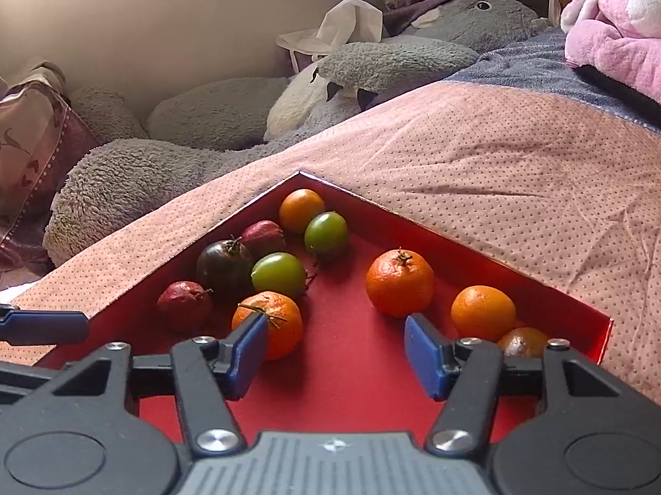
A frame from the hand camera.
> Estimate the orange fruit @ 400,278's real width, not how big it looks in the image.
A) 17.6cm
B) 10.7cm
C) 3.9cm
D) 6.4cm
C
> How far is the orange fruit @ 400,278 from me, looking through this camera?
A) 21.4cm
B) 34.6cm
A
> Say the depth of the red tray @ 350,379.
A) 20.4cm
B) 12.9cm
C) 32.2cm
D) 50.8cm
A
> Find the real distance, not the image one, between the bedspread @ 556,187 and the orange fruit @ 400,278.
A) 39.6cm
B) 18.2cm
B
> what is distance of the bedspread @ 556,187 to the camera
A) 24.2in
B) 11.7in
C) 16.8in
B
